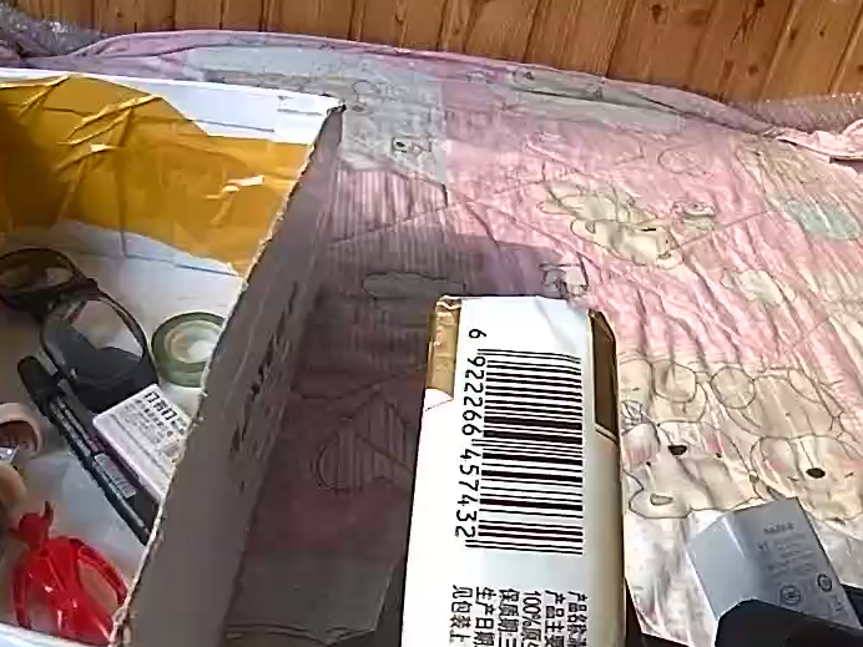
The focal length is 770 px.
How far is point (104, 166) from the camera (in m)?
0.383
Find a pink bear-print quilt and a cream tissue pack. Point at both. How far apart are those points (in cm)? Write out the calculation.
Pink bear-print quilt: pixel (757, 281), depth: about 56.5 cm
Cream tissue pack: pixel (520, 433), depth: about 8.8 cm
Offset across the image: about 20.8 cm
Depth offset = 56.5 - 8.8 = 47.7 cm
Total distance = sqrt(offset across the image^2 + depth offset^2) = sqrt(20.8^2 + 47.7^2) = 52.0 cm
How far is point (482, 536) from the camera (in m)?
0.083
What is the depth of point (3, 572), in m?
0.260
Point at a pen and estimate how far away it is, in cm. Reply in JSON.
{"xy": [89, 439], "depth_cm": 31.3}
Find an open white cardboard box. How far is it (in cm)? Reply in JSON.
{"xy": [245, 330], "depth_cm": 23.9}
